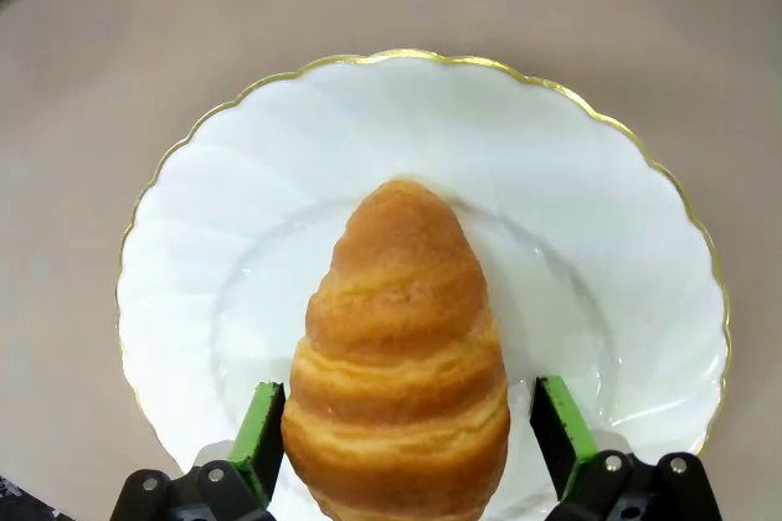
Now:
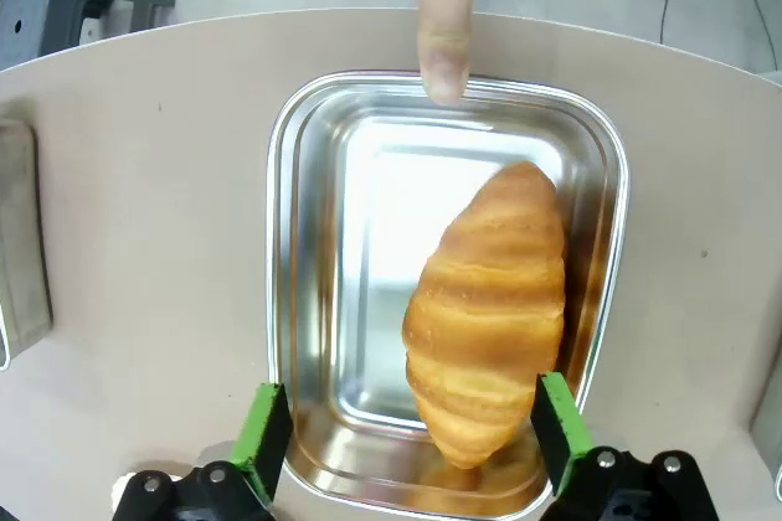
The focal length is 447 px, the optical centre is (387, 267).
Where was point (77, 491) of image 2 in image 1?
[65, 354]
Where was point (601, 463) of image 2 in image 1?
on the gripper
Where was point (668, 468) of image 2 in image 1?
on the gripper
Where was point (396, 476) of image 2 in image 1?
out of view
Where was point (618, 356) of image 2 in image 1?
out of view
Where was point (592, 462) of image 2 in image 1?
on the gripper
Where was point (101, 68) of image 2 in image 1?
out of view
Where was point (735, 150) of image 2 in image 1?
out of view
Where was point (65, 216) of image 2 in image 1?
out of view
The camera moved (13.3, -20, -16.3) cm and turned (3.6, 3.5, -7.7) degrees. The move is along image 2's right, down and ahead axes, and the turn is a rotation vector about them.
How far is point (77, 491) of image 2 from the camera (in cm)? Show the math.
Match in image 1: (65, 354)
Lens distortion: too large to triangulate
Estimated depth ≈ 34.2 cm
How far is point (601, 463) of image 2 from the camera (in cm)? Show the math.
Match in image 1: it moves with the camera, so can't triangulate
Estimated depth ≈ 8.7 cm
